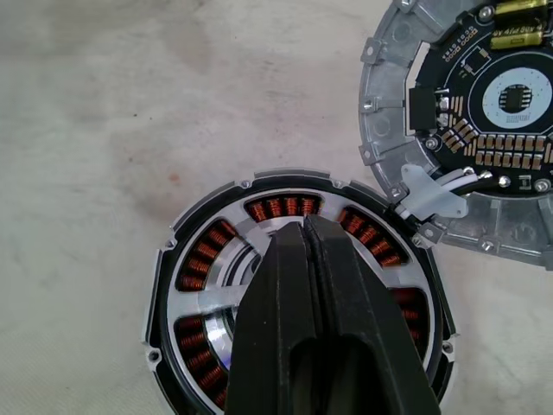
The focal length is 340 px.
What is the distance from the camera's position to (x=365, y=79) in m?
0.111

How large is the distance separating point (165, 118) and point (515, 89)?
0.151m

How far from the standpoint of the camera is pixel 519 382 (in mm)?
119

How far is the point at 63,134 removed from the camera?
172 millimetres

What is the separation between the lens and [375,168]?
0.119 meters

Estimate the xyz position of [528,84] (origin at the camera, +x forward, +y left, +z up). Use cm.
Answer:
(9.1, -6.9, 3.3)

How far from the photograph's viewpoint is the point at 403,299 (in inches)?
4.22

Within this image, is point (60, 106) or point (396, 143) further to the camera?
point (60, 106)

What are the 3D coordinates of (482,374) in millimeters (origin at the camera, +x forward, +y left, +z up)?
(119, -74, -60)

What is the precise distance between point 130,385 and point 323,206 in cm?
9.3

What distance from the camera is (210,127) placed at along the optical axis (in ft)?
0.582

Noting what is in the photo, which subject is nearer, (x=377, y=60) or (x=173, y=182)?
(x=377, y=60)

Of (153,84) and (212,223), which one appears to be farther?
(153,84)

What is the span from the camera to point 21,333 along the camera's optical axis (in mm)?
124

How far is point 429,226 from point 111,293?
0.393ft

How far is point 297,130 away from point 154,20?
132 mm

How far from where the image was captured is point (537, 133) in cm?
9.2

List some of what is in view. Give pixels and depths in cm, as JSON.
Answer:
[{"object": "spoked rotor", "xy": [227, 277], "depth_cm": 11.6}, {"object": "motor housing", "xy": [223, 299], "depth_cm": 10.9}]
